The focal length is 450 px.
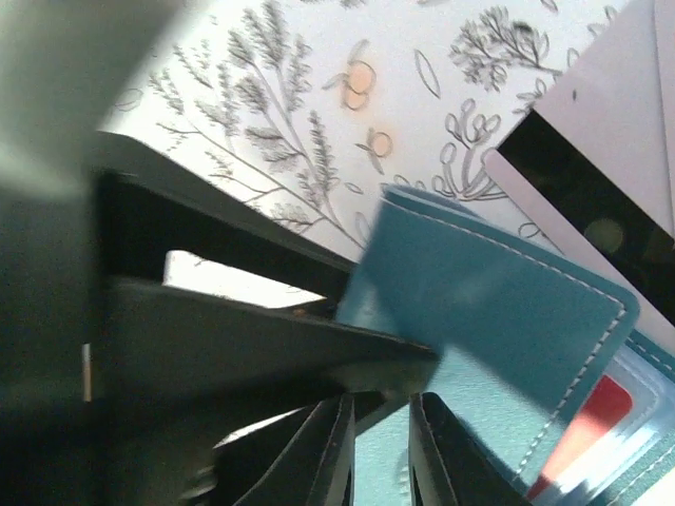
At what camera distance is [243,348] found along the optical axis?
72mm

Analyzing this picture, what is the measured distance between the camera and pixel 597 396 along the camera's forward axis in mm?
93

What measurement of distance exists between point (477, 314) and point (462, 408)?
0.023m

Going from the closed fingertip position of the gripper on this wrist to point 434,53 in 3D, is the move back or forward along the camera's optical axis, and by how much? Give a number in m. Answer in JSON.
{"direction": "forward", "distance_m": 0.022}

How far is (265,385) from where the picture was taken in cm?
7.3

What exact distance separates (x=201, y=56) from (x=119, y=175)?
10.2 cm

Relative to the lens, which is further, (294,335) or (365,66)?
(365,66)

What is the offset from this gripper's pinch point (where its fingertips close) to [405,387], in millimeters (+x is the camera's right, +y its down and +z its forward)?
(6, -3, 13)

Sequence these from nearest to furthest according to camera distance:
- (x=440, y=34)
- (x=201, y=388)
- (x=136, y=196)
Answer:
(x=201, y=388) < (x=136, y=196) < (x=440, y=34)

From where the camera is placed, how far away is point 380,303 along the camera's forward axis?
0.113 m

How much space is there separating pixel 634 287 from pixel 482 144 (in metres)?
0.049

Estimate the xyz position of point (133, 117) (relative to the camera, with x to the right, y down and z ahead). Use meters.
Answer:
(-0.089, -0.059, 0.206)

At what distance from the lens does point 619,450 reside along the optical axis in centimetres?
9.2

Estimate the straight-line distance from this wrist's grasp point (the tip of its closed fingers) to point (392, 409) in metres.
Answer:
0.018

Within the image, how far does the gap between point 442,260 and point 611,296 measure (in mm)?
35

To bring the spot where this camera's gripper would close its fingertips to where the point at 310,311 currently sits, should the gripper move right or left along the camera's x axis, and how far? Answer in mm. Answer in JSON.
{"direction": "left", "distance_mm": 18}

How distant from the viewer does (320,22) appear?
13.8 cm

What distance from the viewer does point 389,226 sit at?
0.109 meters

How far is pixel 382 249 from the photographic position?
11.0 centimetres

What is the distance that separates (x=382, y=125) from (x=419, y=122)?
1.2cm

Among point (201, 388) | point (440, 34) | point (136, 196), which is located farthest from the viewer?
point (440, 34)

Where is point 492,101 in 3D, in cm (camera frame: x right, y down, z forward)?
(3.8, -3.7, 10.9)

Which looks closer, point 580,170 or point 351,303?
point 580,170

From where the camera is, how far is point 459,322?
102 millimetres

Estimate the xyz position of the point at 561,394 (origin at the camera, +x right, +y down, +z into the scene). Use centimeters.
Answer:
(4.7, 3.0, 9.0)

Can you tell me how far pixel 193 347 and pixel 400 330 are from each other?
0.057m
